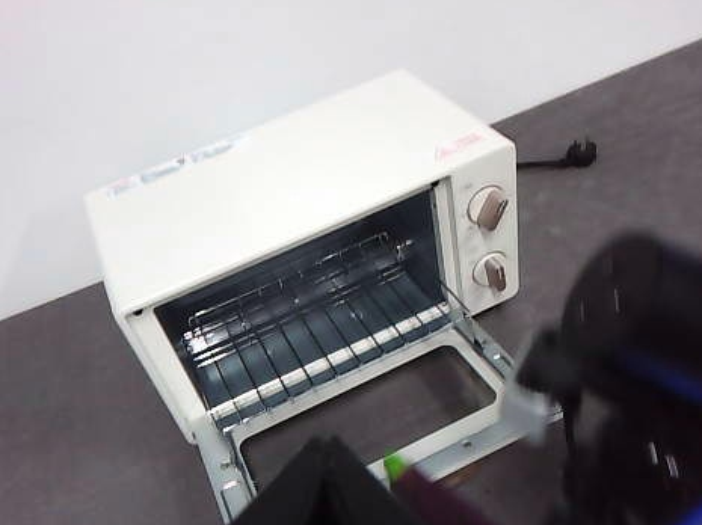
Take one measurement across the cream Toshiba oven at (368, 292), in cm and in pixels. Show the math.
Physical size ≈ 35.6 cm
Opposite edges: (151, 378), (516, 235)
Size in the image = √((516 − 151)² + (378 − 235)²) = 392 px
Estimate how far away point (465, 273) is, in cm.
65.4
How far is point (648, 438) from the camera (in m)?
0.331
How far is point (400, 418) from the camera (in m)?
0.654
